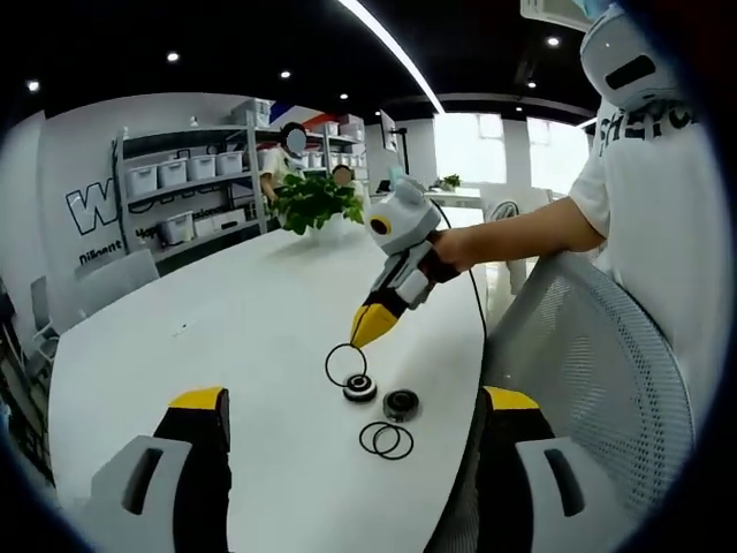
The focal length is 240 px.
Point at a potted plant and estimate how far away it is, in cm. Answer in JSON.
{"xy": [313, 202], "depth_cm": 86.4}
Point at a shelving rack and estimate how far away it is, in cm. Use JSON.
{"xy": [249, 131], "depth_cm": 208.7}
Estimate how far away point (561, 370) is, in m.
0.174
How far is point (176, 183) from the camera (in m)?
1.570
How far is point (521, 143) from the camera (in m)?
4.066
